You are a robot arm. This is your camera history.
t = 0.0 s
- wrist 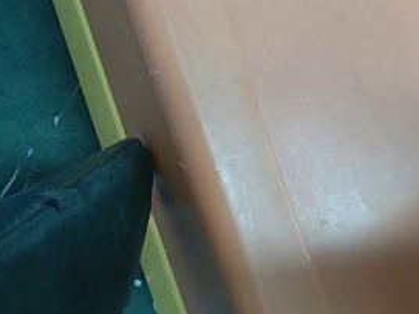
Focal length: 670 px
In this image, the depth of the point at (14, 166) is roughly 25.7 cm.
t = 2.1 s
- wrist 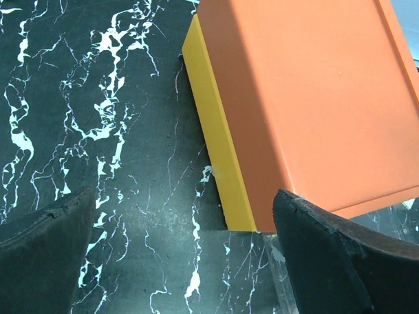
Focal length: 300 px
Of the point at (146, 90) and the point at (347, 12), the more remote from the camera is the point at (146, 90).
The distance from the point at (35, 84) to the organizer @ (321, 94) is 29.5 cm.
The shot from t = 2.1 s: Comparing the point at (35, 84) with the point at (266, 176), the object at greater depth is the point at (35, 84).
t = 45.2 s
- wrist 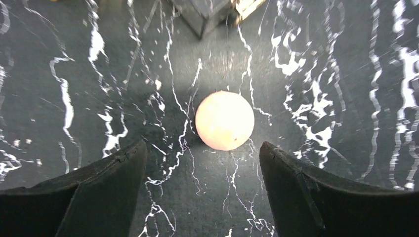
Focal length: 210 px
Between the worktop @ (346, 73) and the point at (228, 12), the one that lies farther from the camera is the worktop @ (346, 73).
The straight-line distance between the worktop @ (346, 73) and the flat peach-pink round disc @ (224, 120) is 13.7 cm.
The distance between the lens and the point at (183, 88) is 21.4 cm.
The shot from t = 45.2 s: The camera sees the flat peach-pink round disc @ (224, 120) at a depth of 20.6 cm.
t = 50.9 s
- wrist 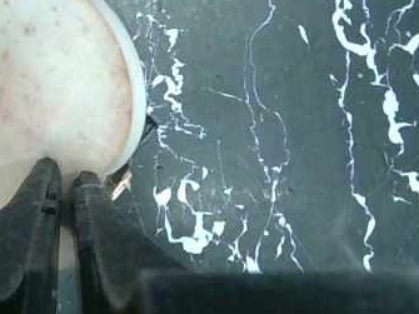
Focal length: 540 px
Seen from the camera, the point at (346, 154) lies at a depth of 30.9 cm.
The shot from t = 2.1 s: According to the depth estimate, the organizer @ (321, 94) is 24.4 cm from the camera.
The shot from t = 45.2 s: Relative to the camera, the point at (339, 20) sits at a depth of 21.1 cm.
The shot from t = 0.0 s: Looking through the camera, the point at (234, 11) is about 12.4 cm away.
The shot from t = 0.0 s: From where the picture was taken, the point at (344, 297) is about 12.5 cm away.
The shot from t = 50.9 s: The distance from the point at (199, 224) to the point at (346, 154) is 8.6 cm.
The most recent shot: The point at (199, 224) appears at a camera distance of 29.2 cm.
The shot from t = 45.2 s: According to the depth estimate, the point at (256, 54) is 21.2 cm from the camera.
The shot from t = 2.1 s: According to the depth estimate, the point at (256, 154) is 24.9 cm from the camera.
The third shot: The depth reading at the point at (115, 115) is 21.4 cm.
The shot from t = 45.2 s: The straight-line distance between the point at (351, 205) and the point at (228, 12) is 17.2 cm.
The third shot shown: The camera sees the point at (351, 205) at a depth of 5.7 cm.
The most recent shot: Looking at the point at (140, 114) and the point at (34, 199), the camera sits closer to the point at (34, 199).
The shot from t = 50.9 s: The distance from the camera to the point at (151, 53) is 26.6 cm.
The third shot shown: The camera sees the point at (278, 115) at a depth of 22.3 cm.
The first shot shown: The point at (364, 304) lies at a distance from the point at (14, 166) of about 16.4 cm.
